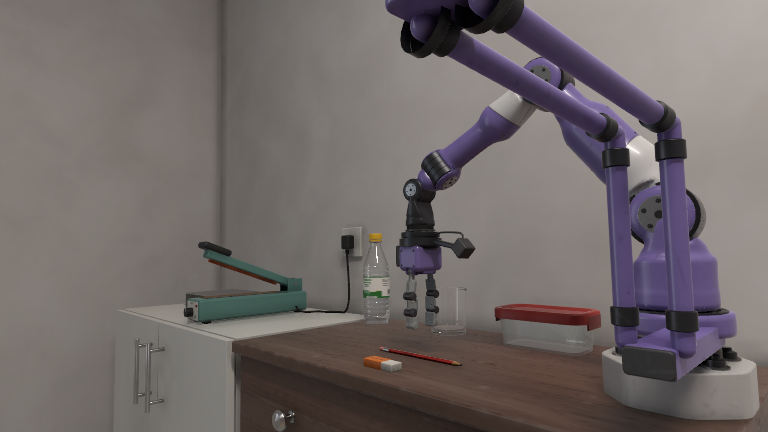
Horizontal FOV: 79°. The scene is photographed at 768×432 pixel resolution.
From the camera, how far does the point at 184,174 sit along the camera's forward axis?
1.873m

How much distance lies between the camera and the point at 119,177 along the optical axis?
170.7cm

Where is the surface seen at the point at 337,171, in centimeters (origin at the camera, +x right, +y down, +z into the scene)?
(-14.0, -13.4, 139.9)

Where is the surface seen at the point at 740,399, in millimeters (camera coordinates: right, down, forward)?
(352, 181, 458)

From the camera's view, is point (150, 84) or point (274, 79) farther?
point (150, 84)

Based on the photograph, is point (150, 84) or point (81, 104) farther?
point (150, 84)

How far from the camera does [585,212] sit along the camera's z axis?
0.859 metres

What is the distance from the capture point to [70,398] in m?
1.558

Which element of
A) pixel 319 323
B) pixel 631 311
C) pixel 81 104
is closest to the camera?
pixel 631 311

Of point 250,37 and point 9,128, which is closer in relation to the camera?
point 9,128

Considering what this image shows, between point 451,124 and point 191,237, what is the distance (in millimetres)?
1259

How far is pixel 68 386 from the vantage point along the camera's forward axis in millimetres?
1557

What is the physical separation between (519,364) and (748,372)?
0.289 meters

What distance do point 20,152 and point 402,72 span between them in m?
1.279

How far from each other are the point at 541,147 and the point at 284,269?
0.986m

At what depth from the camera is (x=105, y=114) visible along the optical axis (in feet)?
5.542

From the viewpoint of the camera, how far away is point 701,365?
48.4cm

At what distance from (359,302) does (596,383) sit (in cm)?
79.1

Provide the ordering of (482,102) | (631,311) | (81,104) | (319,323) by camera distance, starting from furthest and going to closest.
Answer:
(81,104) > (319,323) > (482,102) > (631,311)

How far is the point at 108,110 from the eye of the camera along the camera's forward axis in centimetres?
169.7

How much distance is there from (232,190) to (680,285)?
1752 millimetres

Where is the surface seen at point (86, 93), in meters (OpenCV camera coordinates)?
(-1.061, -0.437, 1.652)

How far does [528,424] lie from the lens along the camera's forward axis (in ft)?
1.517
